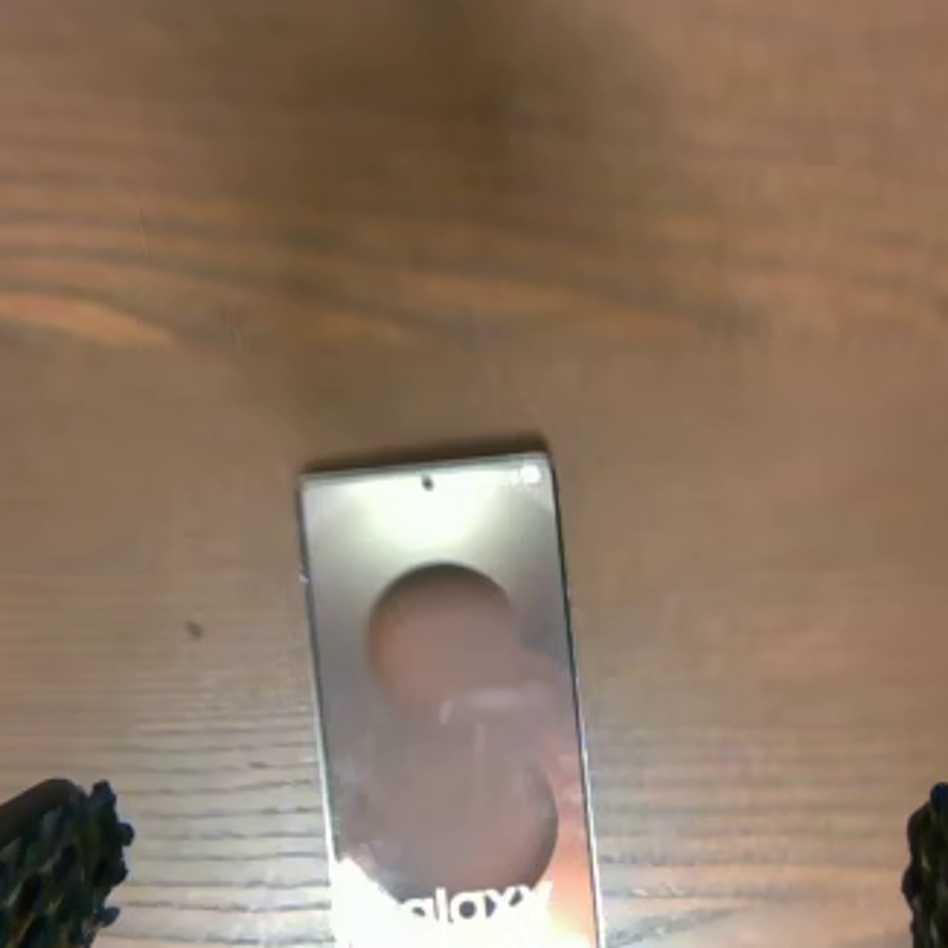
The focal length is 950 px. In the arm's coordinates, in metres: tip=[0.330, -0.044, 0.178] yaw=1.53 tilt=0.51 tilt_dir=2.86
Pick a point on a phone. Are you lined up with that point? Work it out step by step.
Phone: pixel (434, 571)
Spot straight below the gripper: (429, 642)
Offset right in the picture ≈ 0.001 m
Offset up in the picture ≈ 0.020 m
Picture right, in the arm's axes = (cos(yaw), sin(yaw)) = (cos(1.53), sin(1.53)) = (0.041, 0.999)
Picture up, in the arm's axes = (-sin(yaw), cos(yaw)) = (-0.999, 0.041)
Move = offset right · picture right + offset up · picture up = 0.001 · (0.041, 0.999) + 0.020 · (-0.999, 0.041) = (-0.020, 0.002) m
Target = tip + move = (0.330, -0.044) + (-0.020, 0.002) = (0.310, -0.042) m
Distance to move = √((-0.020)² + 0.002²) = 0.02010 m
Lined up (within 0.02 m)? 0.02010 ≥ 0.02, so no
